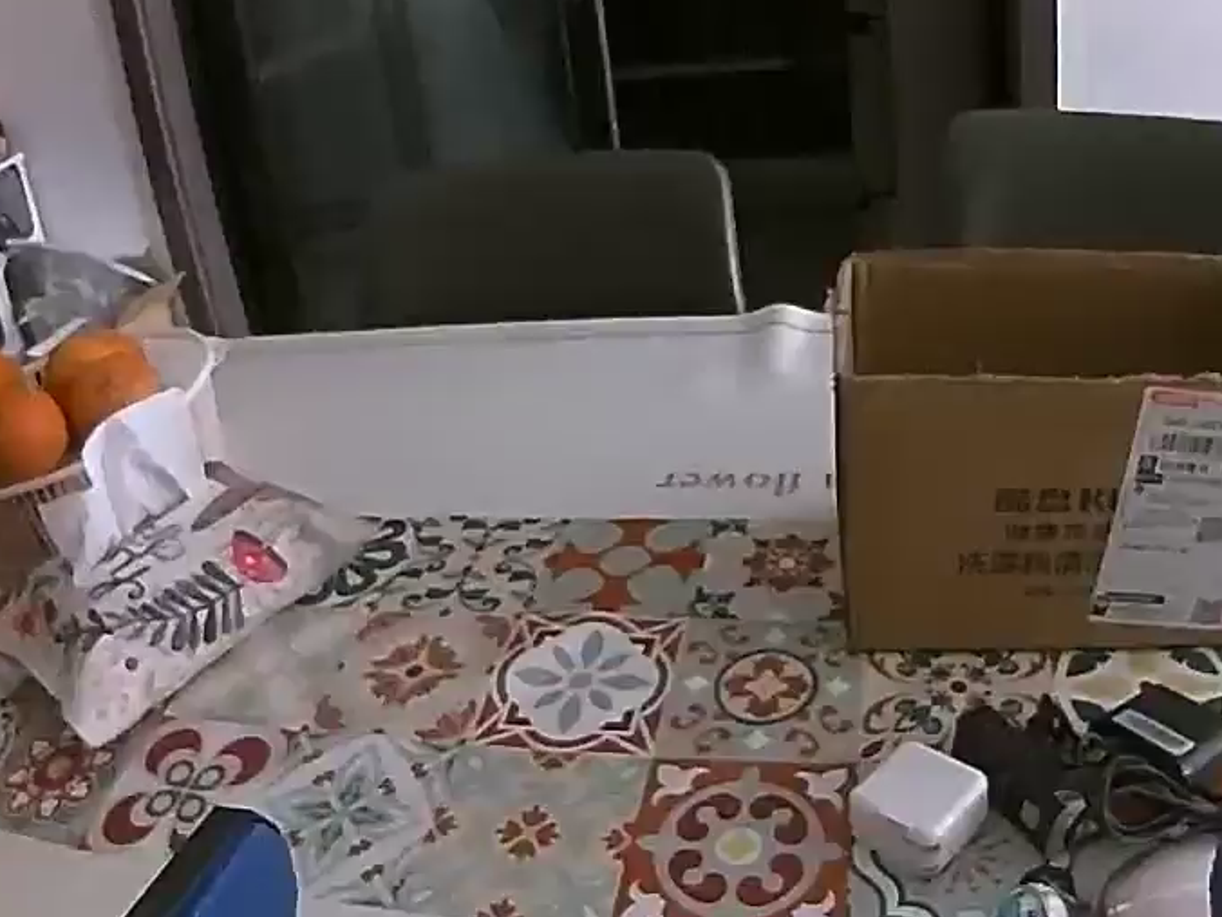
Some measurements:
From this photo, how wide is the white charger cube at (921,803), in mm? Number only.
49
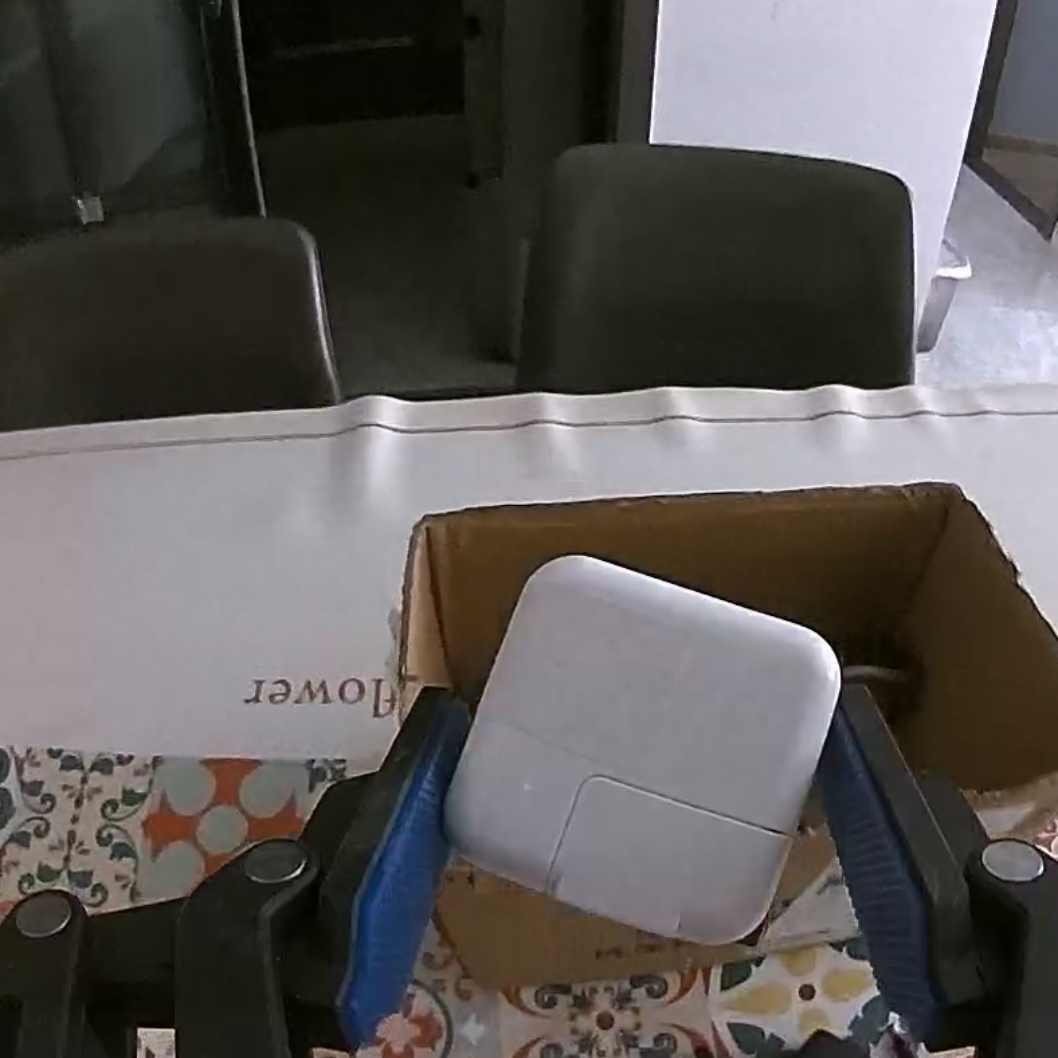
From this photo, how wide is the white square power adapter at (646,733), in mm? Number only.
43
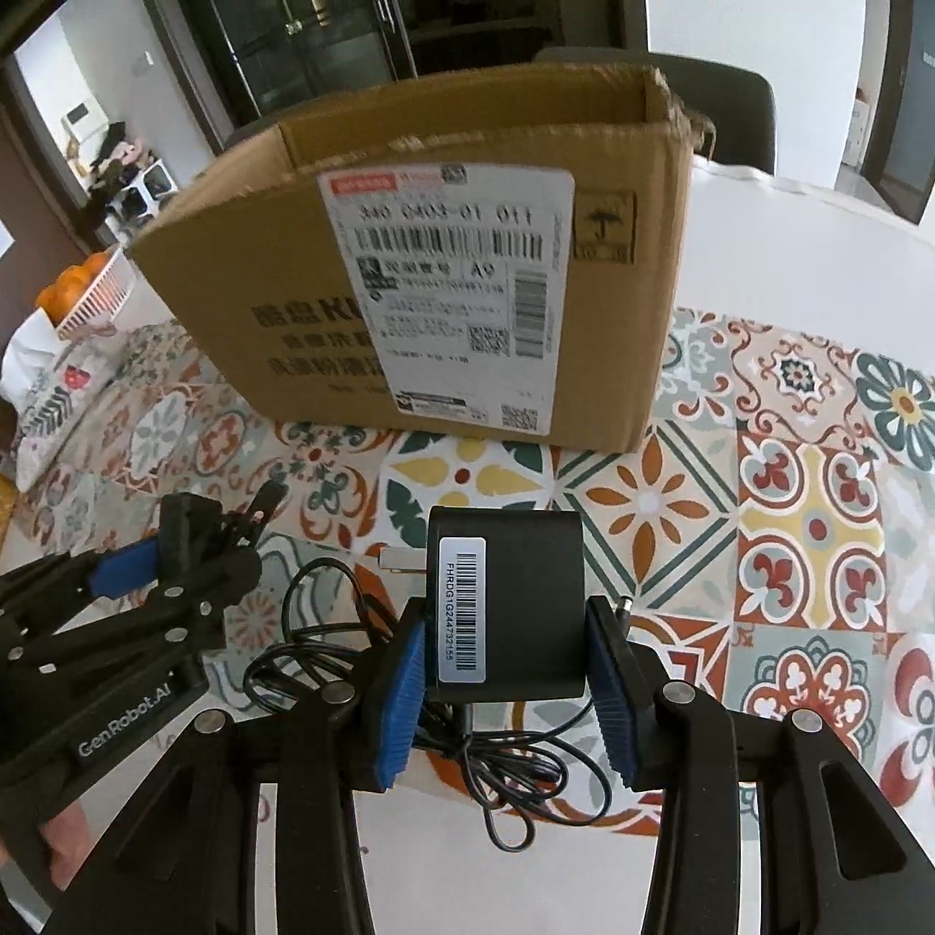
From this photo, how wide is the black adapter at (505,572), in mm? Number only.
40
